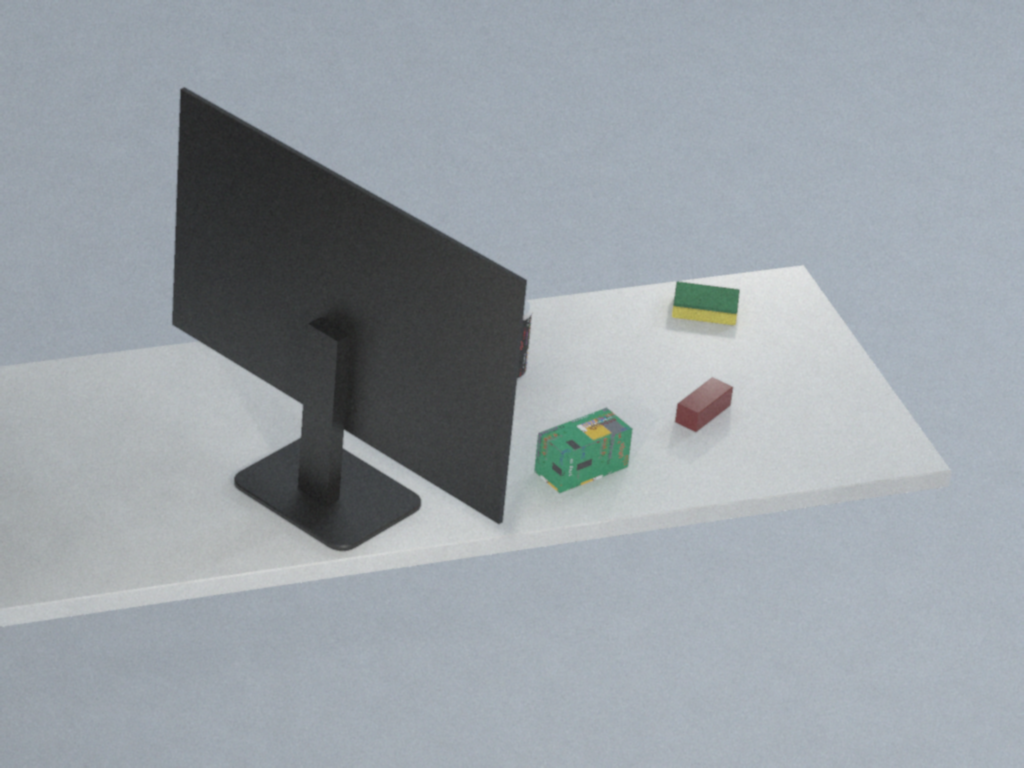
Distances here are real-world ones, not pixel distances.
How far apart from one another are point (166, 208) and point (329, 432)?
2.089 meters

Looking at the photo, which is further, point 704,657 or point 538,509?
point 704,657

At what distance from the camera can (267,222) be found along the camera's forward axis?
16.192 ft

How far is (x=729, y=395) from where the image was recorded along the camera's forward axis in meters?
5.314

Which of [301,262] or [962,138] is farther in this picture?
[962,138]

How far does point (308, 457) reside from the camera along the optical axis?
16.495 ft

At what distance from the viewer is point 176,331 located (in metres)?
6.659

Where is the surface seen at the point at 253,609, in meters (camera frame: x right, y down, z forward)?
(-0.416, 0.363, 6.029)

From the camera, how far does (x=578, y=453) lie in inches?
201.03

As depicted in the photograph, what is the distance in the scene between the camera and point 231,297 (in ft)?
16.571

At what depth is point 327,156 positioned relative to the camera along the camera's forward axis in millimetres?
7185

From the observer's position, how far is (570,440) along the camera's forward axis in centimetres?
511.5

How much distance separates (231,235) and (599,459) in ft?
1.957

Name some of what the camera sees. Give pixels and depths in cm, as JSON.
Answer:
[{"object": "box", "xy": [583, 450], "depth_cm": 511.0}, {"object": "block", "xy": [704, 404], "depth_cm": 527.0}]

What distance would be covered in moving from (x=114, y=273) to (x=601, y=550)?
1.140m

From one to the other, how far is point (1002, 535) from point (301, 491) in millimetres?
1712

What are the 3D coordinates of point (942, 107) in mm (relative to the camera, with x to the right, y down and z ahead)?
(865, -556, 7530)
